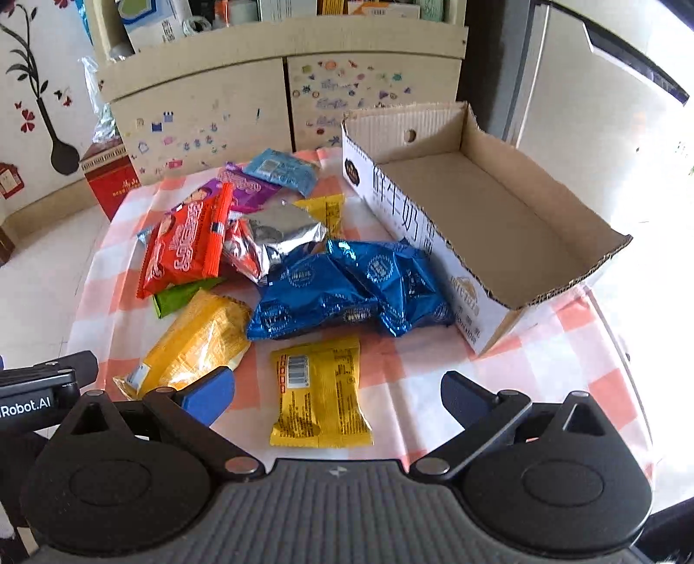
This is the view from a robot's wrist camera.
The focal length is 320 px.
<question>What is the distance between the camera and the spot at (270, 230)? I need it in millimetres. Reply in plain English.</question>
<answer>The image puts the spot at (270, 230) at a depth of 260 millimeters.</answer>
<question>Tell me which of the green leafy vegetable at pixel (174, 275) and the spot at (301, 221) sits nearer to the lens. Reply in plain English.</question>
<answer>The camera can't see the green leafy vegetable from here.</answer>
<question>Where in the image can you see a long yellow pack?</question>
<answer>(194, 342)</answer>
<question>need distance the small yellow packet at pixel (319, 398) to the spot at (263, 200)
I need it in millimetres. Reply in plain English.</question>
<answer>The spot at (263, 200) lies at a distance from the small yellow packet at pixel (319, 398) of about 243 millimeters.</answer>
